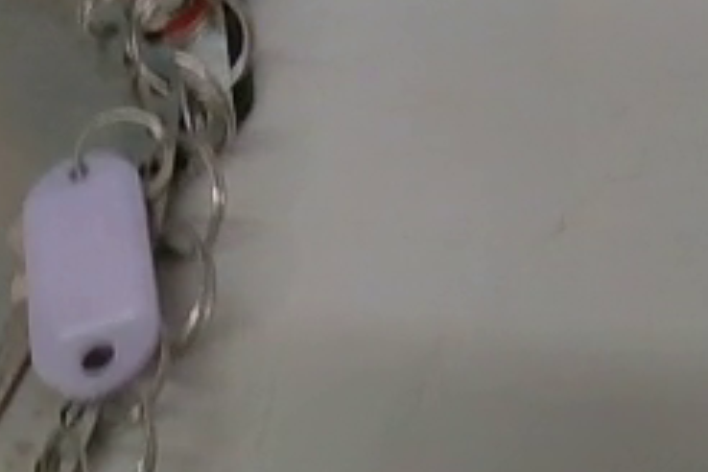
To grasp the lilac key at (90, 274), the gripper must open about 2.2 cm.
